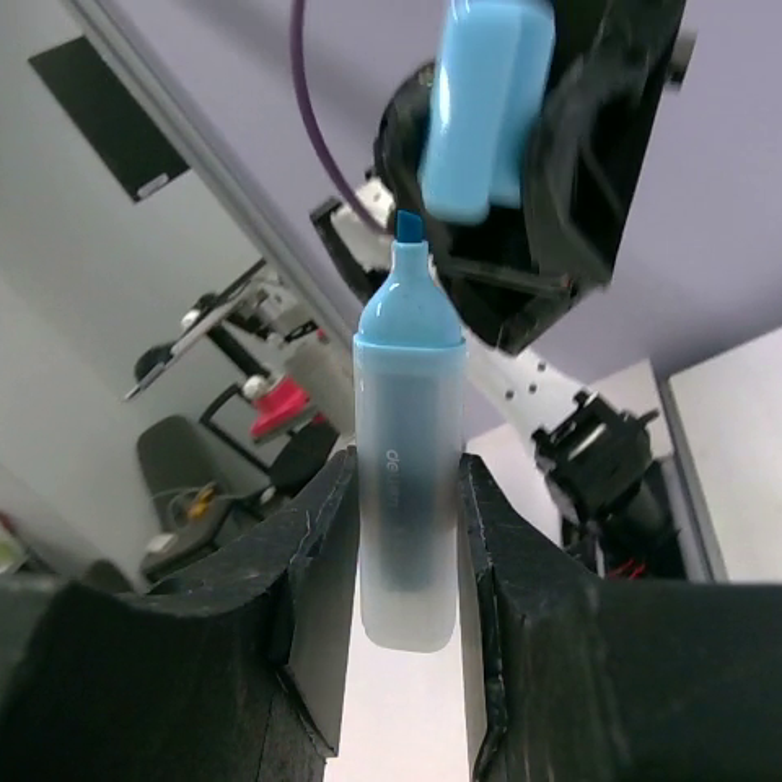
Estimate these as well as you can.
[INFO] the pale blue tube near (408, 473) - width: 0.023 m
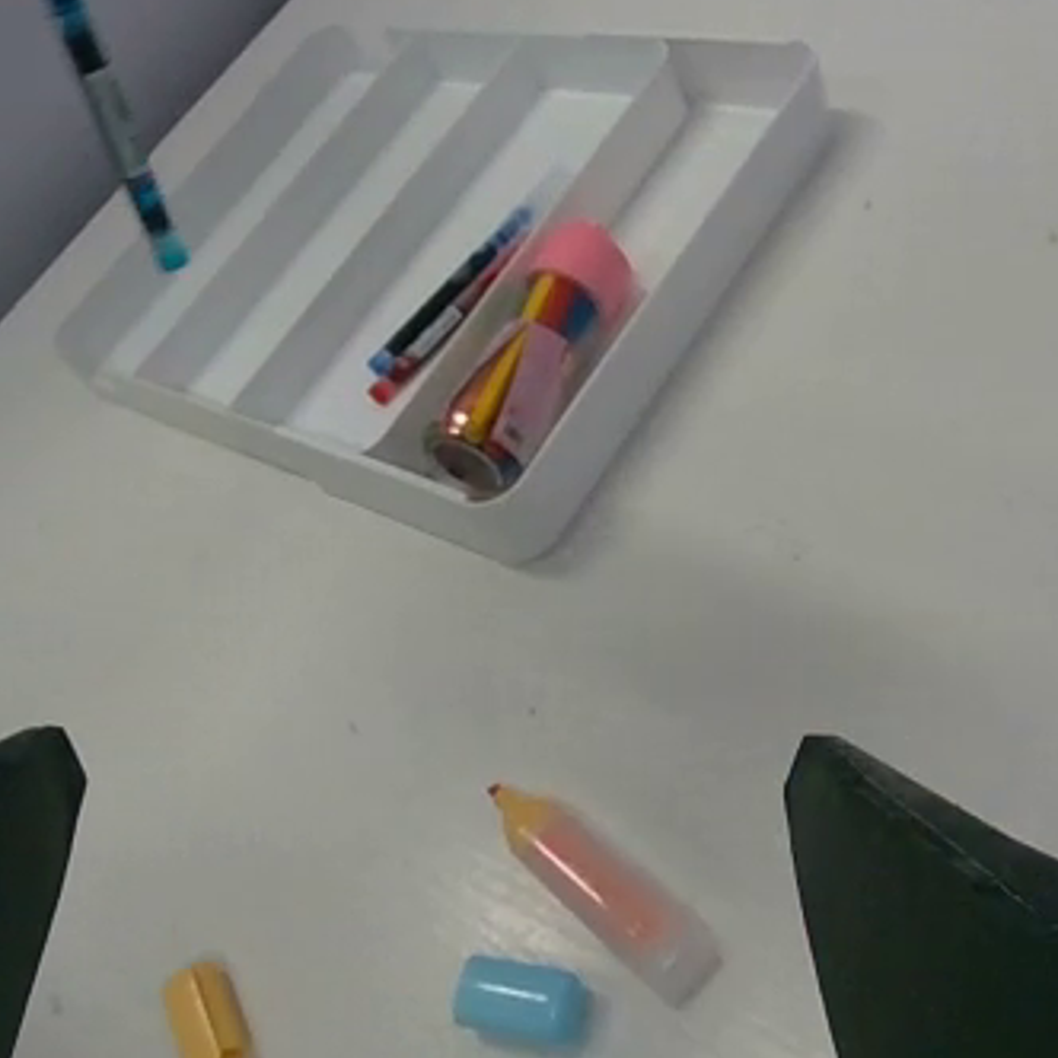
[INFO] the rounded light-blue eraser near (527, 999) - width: 0.031 m
